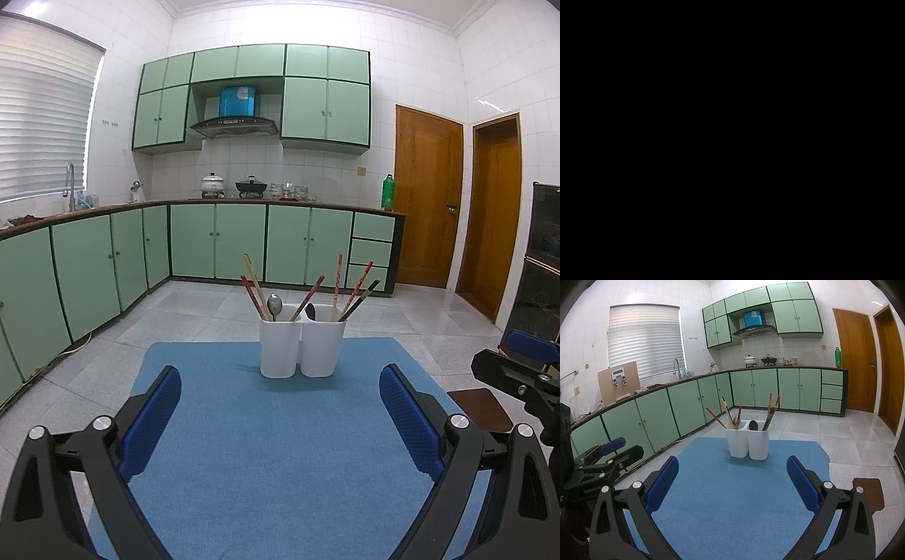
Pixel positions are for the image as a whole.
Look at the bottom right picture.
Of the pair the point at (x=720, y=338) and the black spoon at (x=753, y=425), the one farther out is the point at (x=720, y=338).
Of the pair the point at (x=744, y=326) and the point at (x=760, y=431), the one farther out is the point at (x=744, y=326).
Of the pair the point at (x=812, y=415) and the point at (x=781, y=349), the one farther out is the point at (x=781, y=349).
